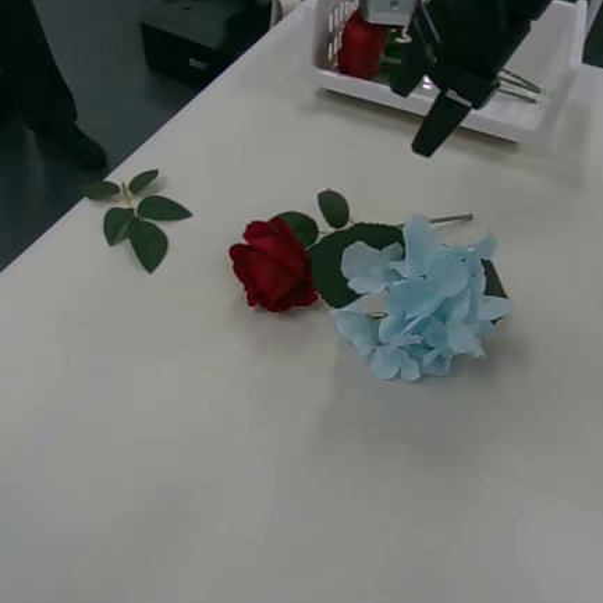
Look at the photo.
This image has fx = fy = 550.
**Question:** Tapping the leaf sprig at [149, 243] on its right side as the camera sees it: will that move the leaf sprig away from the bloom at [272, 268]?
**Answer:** yes

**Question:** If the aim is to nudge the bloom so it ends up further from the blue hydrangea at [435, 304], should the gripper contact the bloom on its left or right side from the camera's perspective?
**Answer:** right

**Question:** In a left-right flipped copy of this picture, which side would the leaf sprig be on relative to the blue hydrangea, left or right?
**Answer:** right

